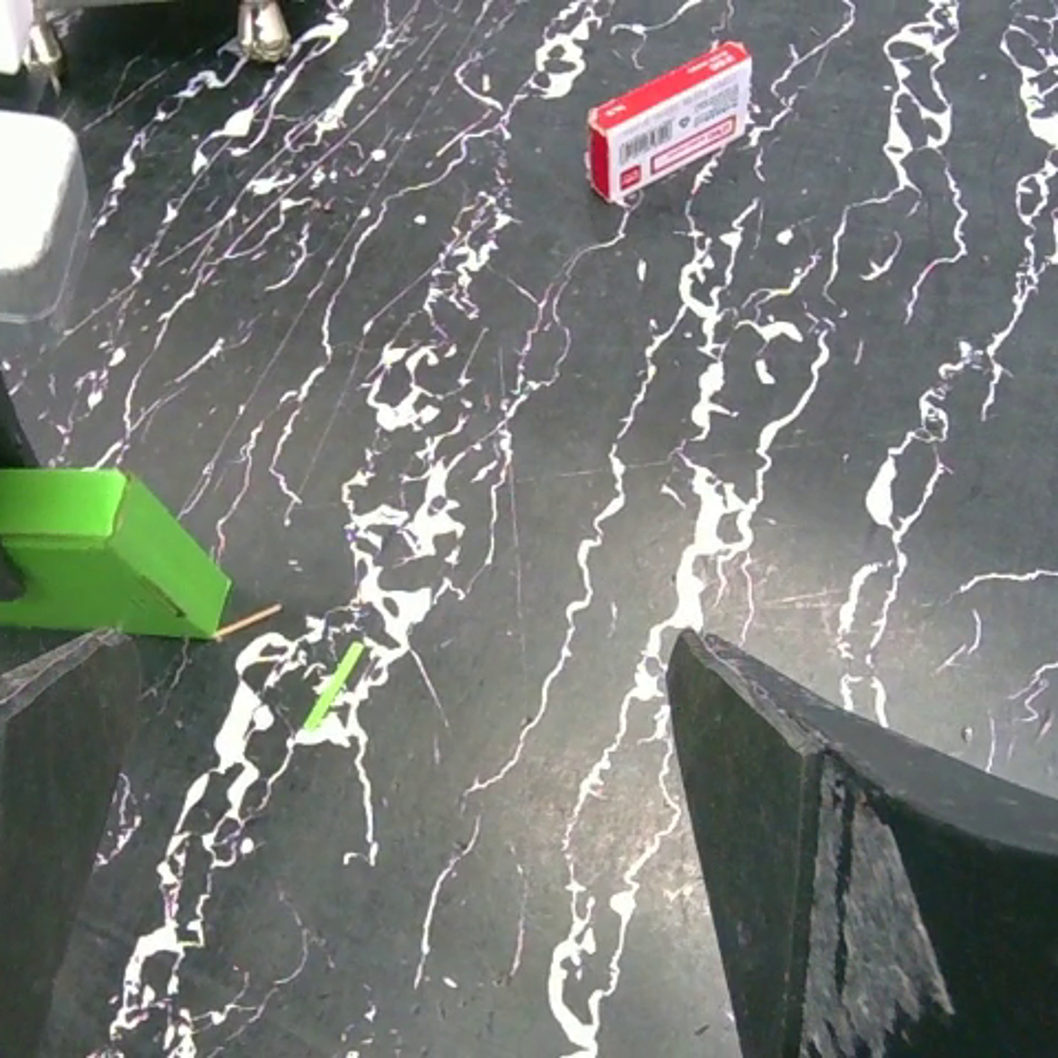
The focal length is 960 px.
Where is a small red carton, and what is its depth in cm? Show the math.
Position in the image: (675, 120)
Opposite edges: (590, 165), (750, 77)
Size in pixels = √((750 − 590)² + (165 − 77)²) = 183 px
Physical size ≈ 7.5 cm
Distance from the camera = focal length × physical size ÷ size in pixels = 960 × 7.5 ÷ 183 = 39.3 cm
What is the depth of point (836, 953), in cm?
8.7
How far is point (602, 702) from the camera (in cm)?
31.8
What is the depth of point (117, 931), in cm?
31.1
